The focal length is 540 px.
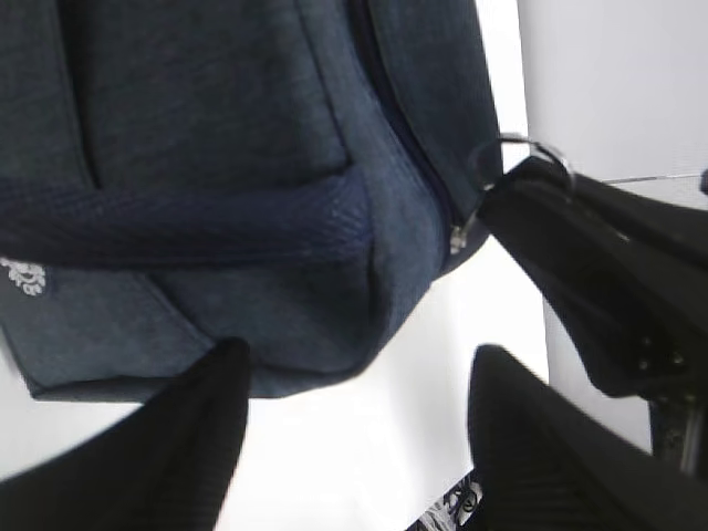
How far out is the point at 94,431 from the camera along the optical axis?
0.264m

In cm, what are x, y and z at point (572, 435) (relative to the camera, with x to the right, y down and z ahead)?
(3.2, 2.8, 8.1)

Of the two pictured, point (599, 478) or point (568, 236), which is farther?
point (568, 236)

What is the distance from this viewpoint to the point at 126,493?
0.061m

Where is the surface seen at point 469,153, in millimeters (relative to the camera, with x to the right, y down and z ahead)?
(33, -28, 160)

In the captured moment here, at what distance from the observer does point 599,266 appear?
14.0cm

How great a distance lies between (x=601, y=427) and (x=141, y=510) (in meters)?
0.066

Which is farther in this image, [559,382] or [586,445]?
[559,382]

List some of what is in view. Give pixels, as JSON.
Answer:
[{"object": "woven strap", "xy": [189, 216]}]

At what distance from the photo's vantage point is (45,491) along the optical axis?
2.41 inches

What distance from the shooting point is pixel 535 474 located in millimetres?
84

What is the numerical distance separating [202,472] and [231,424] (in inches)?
0.64

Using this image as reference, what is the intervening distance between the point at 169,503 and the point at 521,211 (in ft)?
0.373

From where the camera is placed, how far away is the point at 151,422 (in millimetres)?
81

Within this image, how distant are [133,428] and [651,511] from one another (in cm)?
6.8

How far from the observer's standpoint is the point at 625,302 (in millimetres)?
140

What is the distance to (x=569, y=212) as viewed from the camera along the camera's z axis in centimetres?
14.2
